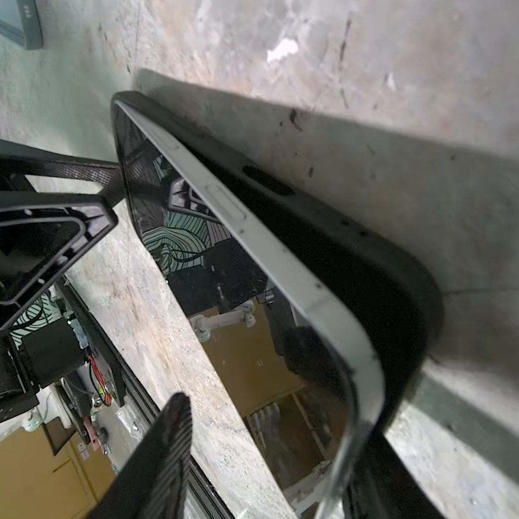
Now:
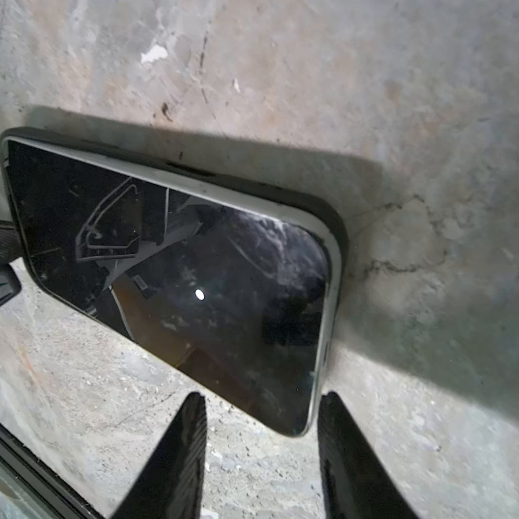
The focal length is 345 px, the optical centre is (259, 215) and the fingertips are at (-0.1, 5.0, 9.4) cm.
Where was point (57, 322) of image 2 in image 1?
[186, 321]
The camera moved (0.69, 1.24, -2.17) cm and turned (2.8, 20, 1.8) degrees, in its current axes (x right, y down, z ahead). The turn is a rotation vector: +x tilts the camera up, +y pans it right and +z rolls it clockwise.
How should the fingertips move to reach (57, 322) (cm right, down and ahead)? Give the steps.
Match in image 1: (186, 321)
Lens distortion: small
Without the rotation = (186, 321) rotated by (-2.8, -20, -1.8) degrees = (46, 363)
Disparity in y = 363 - 322 = 41 px
Pixels from centre = 363 - 215 = 148 px
Depth = (focal length * move down - pixels from centre * move ahead) / disparity = (345 * 1.24 - 148 * (-2.17)) / 41 = (427.8 - (-321.16)) / 41 = 748.96 / 41 = 18.3 cm
Right of the camera: about -10.8 cm
Down from the camera: about 5.3 cm
Offset = (right, down, depth) - fingertips = (-10.8, 5.3, 18.3) - (-0.1, 5.0, 9.4) = (-10.7, 0.3, 8.9) cm
Would the fingertips close on that exact spot? no
